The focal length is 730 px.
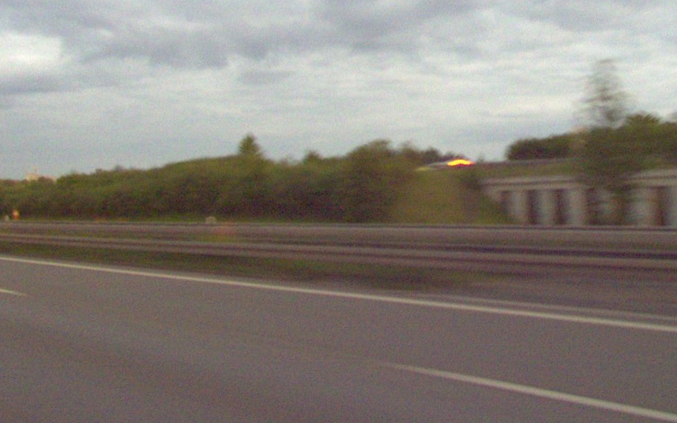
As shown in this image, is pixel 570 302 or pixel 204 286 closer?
pixel 570 302

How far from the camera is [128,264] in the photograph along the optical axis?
74.8 ft

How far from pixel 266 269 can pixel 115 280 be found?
3.75m

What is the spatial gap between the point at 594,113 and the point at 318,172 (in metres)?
38.0

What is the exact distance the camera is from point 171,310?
12.4 metres

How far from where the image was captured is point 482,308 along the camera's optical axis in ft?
37.0

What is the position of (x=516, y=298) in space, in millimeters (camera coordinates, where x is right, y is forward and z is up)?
(3066, 12217, -1459)

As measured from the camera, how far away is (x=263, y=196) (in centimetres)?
7019

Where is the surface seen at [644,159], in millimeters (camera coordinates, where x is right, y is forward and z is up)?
(16532, 37525, 2721)

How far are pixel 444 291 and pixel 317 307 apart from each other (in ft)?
9.00

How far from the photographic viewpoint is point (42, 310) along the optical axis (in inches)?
511

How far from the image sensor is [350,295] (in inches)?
541

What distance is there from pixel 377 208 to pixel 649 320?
1905 inches

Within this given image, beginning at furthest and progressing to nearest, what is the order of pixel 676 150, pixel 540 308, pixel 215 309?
pixel 676 150
pixel 215 309
pixel 540 308

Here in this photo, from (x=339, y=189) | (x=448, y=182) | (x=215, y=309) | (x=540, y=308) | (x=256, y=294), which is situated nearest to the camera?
(x=540, y=308)

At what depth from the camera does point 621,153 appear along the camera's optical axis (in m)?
37.8

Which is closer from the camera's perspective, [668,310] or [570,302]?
[668,310]

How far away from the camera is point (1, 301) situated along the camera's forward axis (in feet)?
48.6

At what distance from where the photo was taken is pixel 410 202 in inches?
2522

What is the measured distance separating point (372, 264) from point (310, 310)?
3.25 metres

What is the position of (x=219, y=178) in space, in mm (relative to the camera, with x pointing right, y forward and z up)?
(-12046, 78411, 3328)

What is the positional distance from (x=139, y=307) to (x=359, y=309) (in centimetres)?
388

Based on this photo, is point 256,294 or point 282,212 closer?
point 256,294
